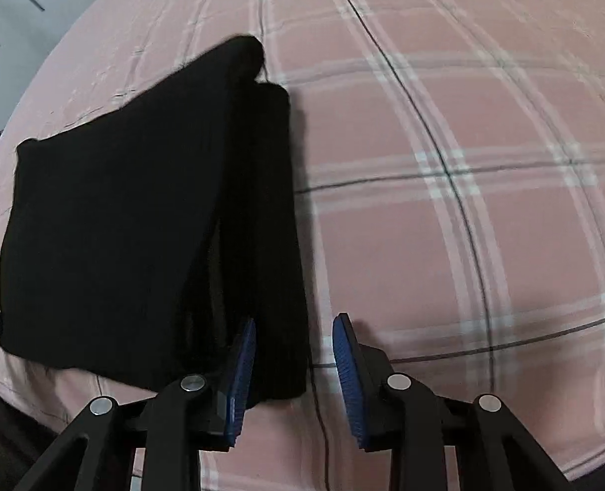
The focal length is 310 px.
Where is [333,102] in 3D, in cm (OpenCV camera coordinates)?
(1.7, -8.0, 15.7)

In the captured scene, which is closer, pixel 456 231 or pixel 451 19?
pixel 456 231

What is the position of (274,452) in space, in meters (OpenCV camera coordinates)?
(-0.012, 0.092, 0.114)

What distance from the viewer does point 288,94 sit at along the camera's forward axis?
16.3 centimetres

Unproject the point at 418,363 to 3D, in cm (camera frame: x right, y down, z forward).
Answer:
(4.6, 4.6, 10.8)

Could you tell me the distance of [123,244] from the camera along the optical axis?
145 millimetres

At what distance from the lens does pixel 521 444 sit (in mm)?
46

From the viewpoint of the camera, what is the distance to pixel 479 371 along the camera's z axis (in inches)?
3.91

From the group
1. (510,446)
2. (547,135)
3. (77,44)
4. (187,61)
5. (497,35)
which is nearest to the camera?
(510,446)

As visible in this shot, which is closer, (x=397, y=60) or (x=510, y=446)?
(x=510, y=446)

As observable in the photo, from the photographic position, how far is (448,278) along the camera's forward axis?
0.377ft

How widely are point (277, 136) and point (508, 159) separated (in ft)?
0.385

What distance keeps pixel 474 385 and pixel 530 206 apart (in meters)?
0.082

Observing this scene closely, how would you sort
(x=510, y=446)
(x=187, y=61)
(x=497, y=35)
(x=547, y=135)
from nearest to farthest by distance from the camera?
(x=510, y=446)
(x=547, y=135)
(x=497, y=35)
(x=187, y=61)

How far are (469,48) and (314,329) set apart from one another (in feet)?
0.623

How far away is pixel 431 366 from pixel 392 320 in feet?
0.082

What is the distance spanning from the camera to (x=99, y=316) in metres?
0.143

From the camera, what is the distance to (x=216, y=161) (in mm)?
138

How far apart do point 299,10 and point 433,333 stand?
251mm

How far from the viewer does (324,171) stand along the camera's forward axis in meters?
0.146

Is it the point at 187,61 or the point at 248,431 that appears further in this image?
the point at 187,61

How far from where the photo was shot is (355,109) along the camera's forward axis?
152 millimetres
